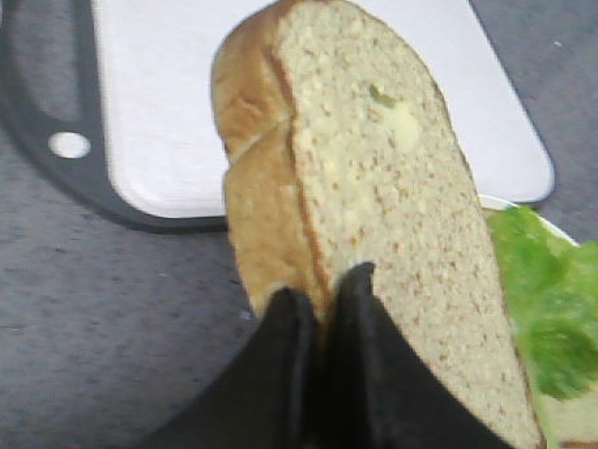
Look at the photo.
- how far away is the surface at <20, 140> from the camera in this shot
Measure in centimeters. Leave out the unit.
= 31.2
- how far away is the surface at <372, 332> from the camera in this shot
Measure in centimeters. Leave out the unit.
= 9.6
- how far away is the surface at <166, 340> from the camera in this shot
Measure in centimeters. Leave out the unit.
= 29.1
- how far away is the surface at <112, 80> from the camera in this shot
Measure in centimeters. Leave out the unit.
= 34.6
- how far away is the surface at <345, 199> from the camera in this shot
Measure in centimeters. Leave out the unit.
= 12.7
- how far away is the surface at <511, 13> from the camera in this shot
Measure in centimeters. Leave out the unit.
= 55.6
